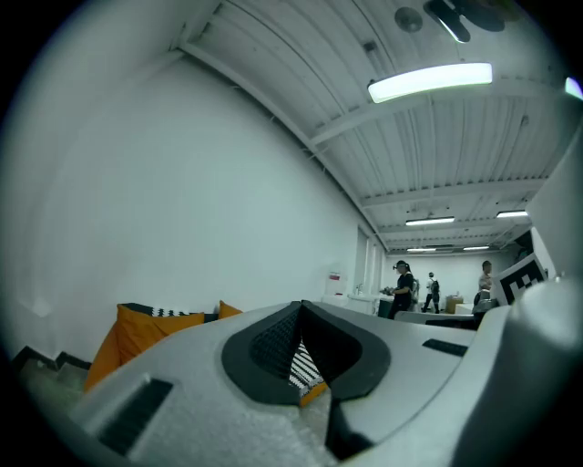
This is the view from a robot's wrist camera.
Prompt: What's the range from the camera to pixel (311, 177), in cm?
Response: 183 cm

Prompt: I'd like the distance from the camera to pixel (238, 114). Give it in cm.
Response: 107 cm

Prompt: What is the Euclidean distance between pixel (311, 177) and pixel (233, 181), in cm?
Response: 113 cm

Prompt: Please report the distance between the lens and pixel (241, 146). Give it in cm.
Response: 111 cm

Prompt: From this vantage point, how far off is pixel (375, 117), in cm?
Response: 108 cm

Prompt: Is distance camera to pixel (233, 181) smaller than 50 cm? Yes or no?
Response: no

